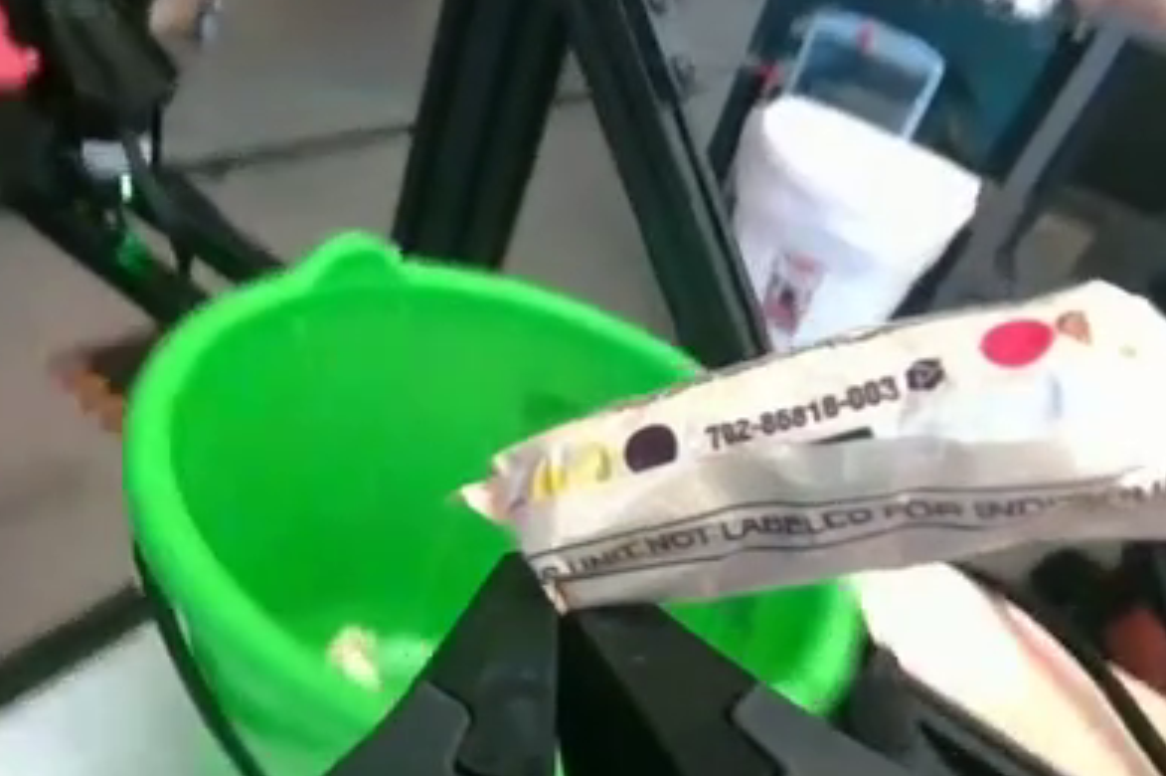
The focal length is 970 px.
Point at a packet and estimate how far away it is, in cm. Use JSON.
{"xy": [955, 434], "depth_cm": 8.3}
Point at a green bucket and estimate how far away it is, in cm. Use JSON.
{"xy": [341, 389], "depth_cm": 27.8}
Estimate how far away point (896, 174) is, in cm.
179.1
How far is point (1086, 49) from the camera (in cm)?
183.2
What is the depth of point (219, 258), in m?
0.489
